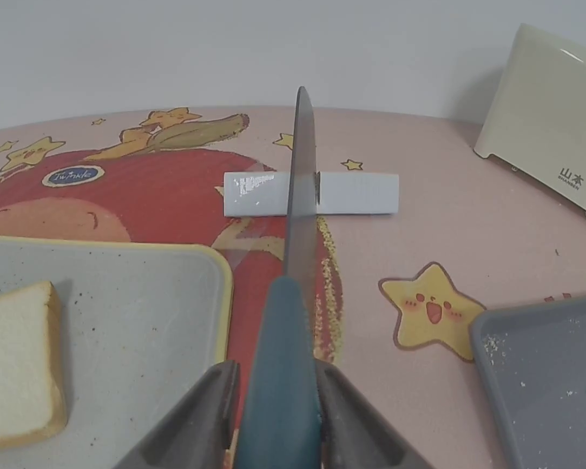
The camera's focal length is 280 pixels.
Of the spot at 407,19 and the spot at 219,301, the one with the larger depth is the spot at 407,19.
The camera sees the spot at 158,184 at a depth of 8 inches.
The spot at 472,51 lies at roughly 12 inches from the camera.
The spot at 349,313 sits 5 inches from the camera.
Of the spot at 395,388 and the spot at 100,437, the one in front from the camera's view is the spot at 100,437.
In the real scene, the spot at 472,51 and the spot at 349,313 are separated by 16 inches, point to point.
